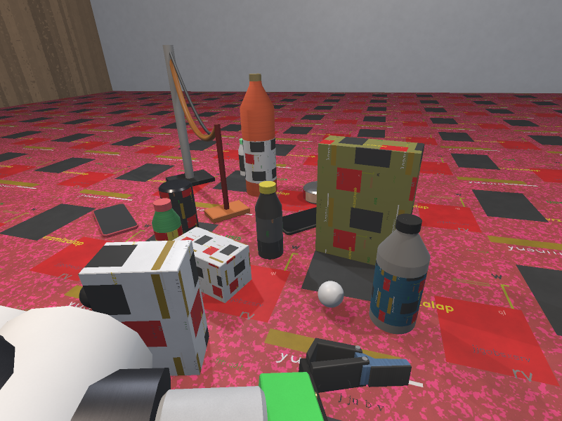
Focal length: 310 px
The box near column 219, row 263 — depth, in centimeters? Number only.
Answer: 47.7
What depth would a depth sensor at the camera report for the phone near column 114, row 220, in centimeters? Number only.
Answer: 74.9
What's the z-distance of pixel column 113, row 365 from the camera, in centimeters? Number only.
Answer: 19.0
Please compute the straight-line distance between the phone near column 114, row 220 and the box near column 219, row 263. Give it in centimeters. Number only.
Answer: 41.2
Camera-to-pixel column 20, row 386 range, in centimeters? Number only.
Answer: 15.5
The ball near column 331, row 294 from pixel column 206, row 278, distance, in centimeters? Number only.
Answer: 19.7
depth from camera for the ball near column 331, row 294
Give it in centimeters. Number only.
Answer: 46.6
